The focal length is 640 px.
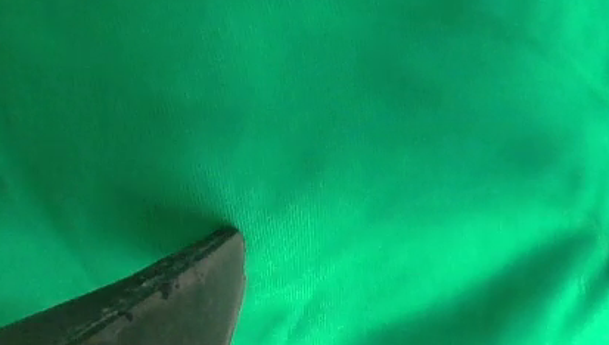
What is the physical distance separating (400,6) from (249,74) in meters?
0.04

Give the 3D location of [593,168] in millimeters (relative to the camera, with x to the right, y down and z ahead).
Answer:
(91, -2, 190)

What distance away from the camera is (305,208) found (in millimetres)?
166

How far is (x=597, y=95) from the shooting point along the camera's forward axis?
0.587 feet

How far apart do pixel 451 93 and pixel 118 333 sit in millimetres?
98

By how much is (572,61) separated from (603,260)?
0.289 feet

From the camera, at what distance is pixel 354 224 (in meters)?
0.17

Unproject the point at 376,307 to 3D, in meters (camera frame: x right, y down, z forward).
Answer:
(0.022, 0.042, 0.198)

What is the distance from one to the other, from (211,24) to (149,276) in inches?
1.99

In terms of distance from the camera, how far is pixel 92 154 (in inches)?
5.56

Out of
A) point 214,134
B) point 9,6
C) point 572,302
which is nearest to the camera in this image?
point 9,6

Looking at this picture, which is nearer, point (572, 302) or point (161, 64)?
point (161, 64)

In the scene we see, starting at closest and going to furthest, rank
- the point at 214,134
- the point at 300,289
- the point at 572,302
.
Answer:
the point at 214,134, the point at 300,289, the point at 572,302

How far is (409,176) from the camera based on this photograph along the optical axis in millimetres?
169

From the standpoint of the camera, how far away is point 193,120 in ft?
0.47

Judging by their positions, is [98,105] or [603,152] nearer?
[98,105]

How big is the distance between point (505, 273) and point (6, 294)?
0.457 feet

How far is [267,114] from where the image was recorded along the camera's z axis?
0.484ft

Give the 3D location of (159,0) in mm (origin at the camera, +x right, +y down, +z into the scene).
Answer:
(-27, -33, 127)

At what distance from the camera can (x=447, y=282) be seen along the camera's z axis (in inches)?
7.81

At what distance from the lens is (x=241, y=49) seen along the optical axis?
0.14 metres

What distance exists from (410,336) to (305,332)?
3.8 centimetres

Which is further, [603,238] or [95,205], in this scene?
[603,238]
